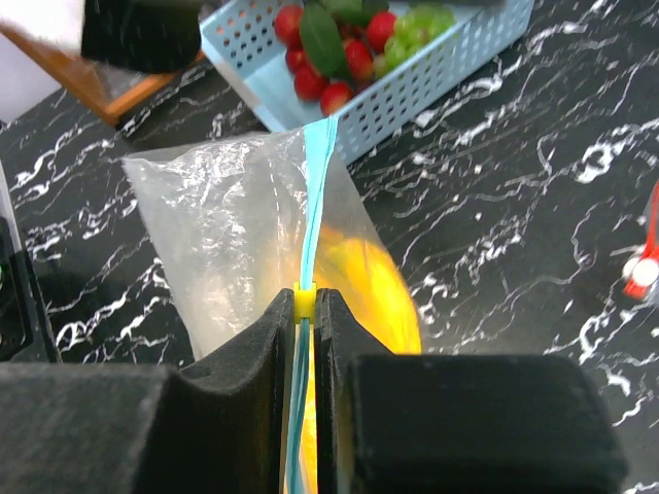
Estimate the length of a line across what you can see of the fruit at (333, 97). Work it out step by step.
True size ≈ 3.5 cm
Edge pixels: (321, 108), (347, 85)
Apparent size = √((347 - 321)² + (108 - 85)²) = 35 px
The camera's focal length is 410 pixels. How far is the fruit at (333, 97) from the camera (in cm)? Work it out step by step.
Depth = focal length · true size / apparent size = 410 · 3.5 / 35 = 41.0 cm
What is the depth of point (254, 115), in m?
0.470
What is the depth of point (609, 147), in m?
0.353
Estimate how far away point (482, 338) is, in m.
0.322
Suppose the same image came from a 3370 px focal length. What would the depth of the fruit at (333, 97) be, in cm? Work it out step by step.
Depth = focal length · true size / apparent size = 3370 · 3.5 / 35 = 337.0 cm
